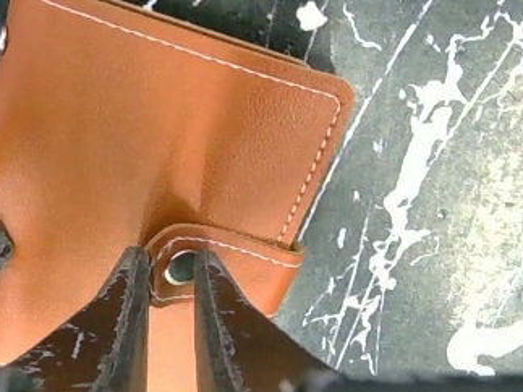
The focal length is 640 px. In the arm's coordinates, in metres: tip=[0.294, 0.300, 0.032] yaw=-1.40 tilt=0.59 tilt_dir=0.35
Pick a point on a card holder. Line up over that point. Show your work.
Card holder: pixel (144, 128)
Where the gripper would land: (176, 263)
Gap right in the picture ≈ -0.008 m
Gap up in the picture ≈ 0.032 m
Picture right, in the arm's axes = (cos(yaw), sin(yaw)) = (cos(-1.40), sin(-1.40)) = (0.170, -0.985)
Picture up, in the arm's axes = (-sin(yaw), cos(yaw)) = (0.985, 0.170)
Move = gap right × picture right + gap up × picture up = -0.008 × (0.170, -0.985) + 0.032 × (0.985, 0.170) = (0.030, 0.013) m
Goal = tip + move = (0.294, 0.300) + (0.030, 0.013) = (0.324, 0.313) m
Distance to move = √(0.030² + 0.013²) = 0.033 m
Already lined up (within 0.02 m)? 0.033 ≥ 0.02, so no
